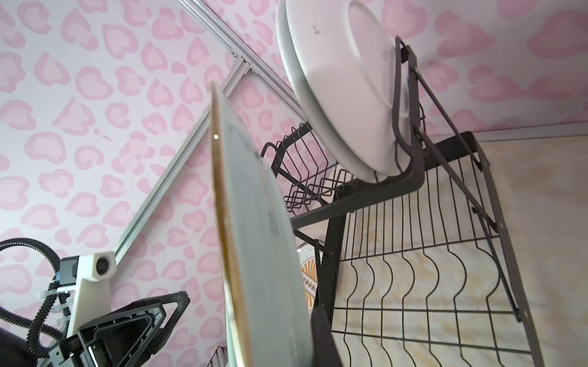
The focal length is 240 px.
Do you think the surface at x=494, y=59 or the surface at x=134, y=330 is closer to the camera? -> the surface at x=134, y=330
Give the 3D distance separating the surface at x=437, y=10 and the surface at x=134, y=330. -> Approximately 0.542 m.
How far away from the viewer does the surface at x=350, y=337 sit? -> Close to 0.401 m.
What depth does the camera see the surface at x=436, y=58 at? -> I'd estimate 0.399 m.
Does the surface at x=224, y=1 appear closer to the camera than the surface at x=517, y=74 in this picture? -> No
